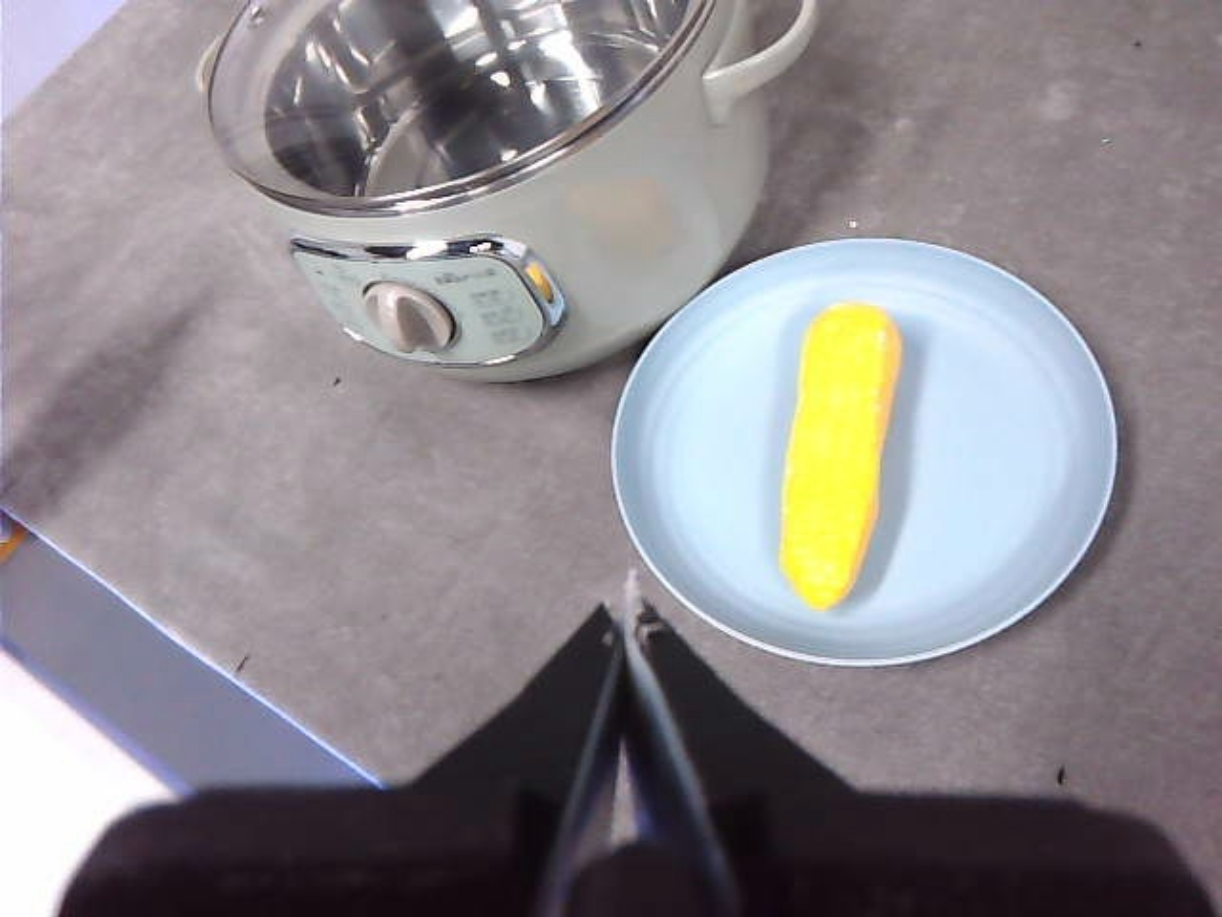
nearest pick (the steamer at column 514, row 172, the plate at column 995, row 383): the steamer
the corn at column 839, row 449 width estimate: 3.6 centimeters
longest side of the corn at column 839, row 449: 13.1 centimeters
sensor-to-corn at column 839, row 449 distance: 33.9 centimeters
